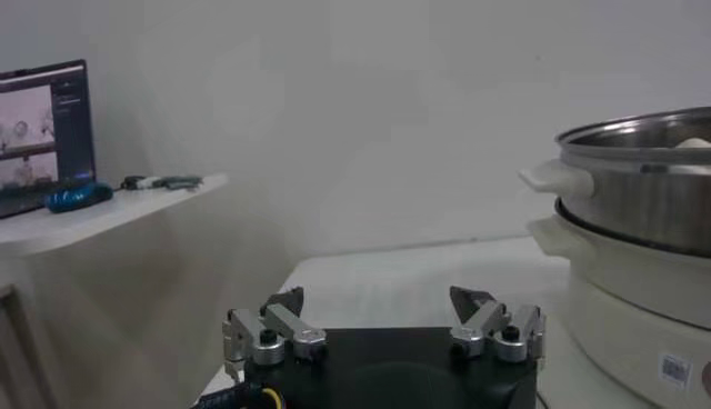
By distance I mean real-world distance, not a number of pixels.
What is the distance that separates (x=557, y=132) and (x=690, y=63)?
219mm

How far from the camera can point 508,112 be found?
65.5 centimetres

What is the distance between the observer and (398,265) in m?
0.668

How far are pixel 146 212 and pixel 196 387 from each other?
684 mm

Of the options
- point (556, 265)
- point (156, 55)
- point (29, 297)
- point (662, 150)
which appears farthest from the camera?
point (29, 297)

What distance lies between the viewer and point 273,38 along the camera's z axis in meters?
0.685

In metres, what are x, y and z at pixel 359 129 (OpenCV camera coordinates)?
(0.001, -0.151, 0.704)

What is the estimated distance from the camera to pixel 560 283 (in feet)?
1.688

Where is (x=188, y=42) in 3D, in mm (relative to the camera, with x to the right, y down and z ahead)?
(-336, -324, 712)

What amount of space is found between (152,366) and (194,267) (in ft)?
1.085

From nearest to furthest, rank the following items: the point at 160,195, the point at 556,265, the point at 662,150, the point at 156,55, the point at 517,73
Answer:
1. the point at 662,150
2. the point at 160,195
3. the point at 556,265
4. the point at 517,73
5. the point at 156,55

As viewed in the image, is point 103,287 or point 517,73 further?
point 103,287

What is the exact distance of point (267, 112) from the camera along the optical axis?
0.723 metres

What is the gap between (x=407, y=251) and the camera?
72.7 centimetres

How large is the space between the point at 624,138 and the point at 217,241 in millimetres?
757

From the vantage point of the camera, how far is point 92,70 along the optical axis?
0.755 meters

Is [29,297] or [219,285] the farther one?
[29,297]

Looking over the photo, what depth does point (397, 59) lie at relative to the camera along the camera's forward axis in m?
0.661

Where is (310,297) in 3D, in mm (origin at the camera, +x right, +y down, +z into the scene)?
(-80, 147, 604)

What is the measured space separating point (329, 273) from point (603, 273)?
0.463 m

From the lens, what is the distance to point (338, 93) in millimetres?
693

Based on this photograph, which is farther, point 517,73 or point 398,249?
point 398,249

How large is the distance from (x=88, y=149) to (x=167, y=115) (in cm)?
15.8
